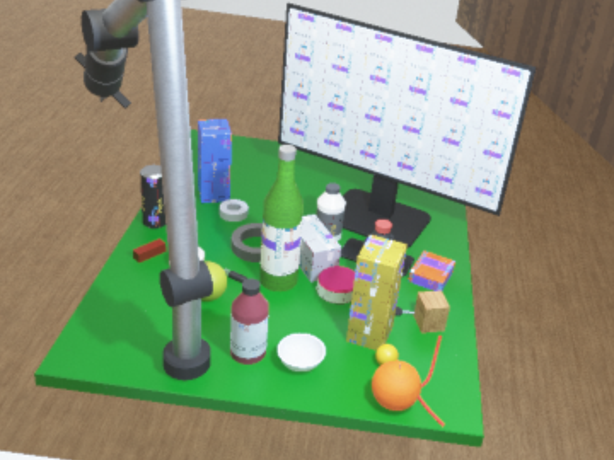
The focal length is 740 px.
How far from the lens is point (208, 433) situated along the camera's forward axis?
92.99 inches

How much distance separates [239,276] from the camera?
1497 millimetres

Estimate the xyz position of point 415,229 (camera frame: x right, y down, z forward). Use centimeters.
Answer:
(24.8, -0.2, 169.0)

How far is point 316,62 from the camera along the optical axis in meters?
1.606

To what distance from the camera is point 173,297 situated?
1.173m

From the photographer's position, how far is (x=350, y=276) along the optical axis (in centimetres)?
148.5

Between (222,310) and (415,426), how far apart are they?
0.428m

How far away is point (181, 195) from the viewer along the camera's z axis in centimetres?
111.6

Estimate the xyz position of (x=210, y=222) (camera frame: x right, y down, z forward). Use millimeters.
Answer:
(-213, -18, 1672)

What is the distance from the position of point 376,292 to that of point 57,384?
55.1cm

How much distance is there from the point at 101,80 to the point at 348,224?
0.666 m

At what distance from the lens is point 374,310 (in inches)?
51.95

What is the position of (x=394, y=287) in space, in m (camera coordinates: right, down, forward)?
(0.154, 0.100, 1.301)

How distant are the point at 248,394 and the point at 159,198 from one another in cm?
52.0

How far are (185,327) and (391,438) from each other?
1341mm

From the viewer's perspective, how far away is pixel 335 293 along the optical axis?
1.450 metres

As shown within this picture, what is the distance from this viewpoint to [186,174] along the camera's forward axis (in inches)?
43.60
